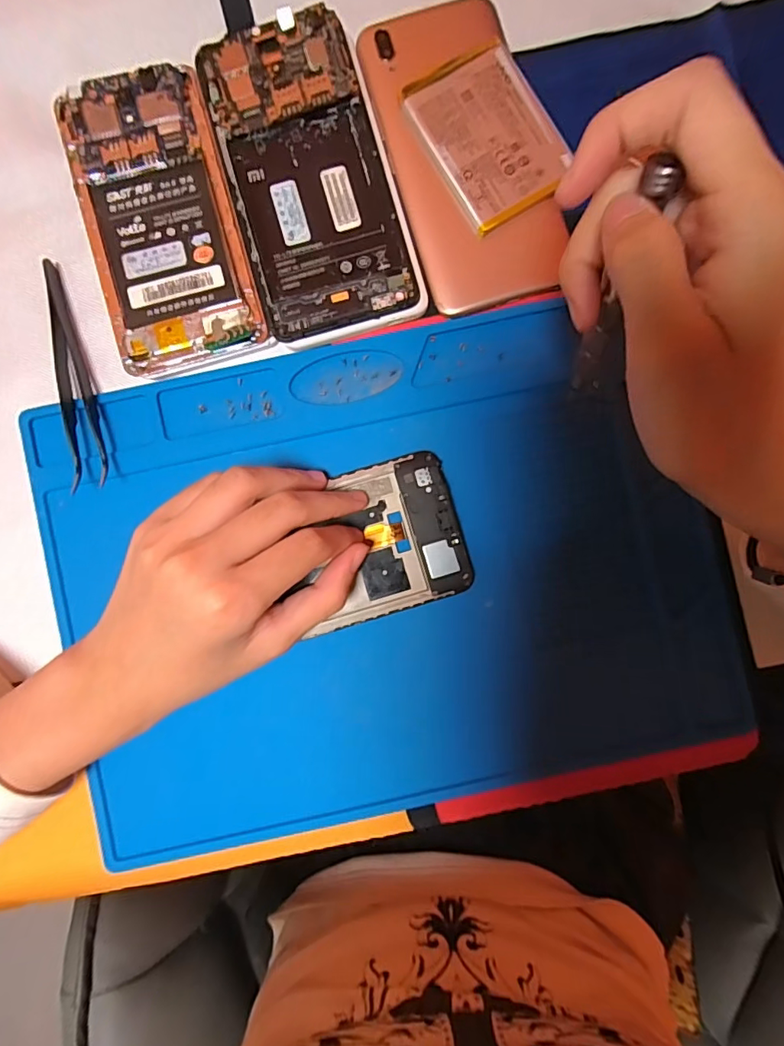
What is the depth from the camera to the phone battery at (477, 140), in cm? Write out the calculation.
Opposite edges: (448, 65), (532, 207)
Physical size parallel to the image plane: about 8.1 cm
Apparent size = sqrt((532 - 448)^2 + (207 - 65)^2) = 165 px
Focal length: about 490 px
Depth = focal length * physical size / apparent size = 490 * 8.1 / 165 = 24.1 cm
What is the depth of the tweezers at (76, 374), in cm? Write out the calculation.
Opposite edges: (44, 258), (79, 485)
Physical size parallel to the image plane: about 11.2 cm
Apparent size = sqrt((79 - 44)^2 + (485 - 258)^2) = 230 px
Depth = focal length * physical size / apparent size = 490 * 11.2 / 230 = 23.9 cm
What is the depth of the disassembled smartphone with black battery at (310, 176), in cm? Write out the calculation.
Opposite edges: (258, 25), (354, 333)
Physical size parallel to the image plane: about 15.7 cm
Apparent size = sqrt((354 - 258)^2 + (333 - 25)^2) = 323 px
Depth = focal length * physical size / apparent size = 490 * 15.7 / 323 = 23.8 cm
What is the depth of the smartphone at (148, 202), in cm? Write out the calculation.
Opposite edges: (117, 74), (199, 368)
Physical size parallel to the image plane: about 14.9 cm
Apparent size = sqrt((199 - 117)^2 + (368 - 74)^2) = 305 px
Depth = focal length * physical size / apparent size = 490 * 14.9 / 305 = 23.9 cm
